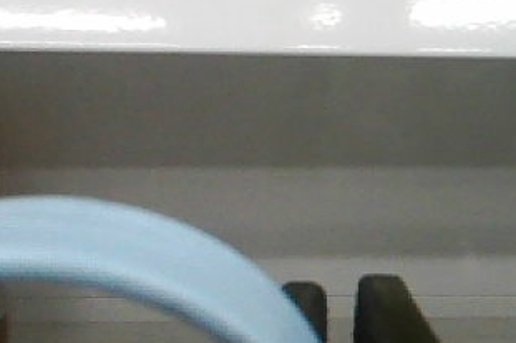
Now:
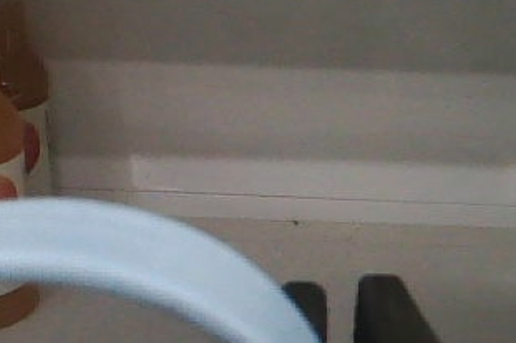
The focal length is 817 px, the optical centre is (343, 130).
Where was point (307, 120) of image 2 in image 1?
[260, 217]
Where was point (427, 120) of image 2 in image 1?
[379, 213]
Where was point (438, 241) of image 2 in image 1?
hidden
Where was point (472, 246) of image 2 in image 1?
hidden
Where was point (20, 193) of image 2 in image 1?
out of view
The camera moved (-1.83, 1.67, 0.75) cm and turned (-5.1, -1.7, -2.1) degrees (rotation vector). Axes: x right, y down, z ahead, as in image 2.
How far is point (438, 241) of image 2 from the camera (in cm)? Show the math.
In image 1: hidden, so can't triangulate
Depth ≈ 62.5 cm
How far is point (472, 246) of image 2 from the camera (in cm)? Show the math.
In image 1: hidden, so can't triangulate
Depth ≈ 61.9 cm
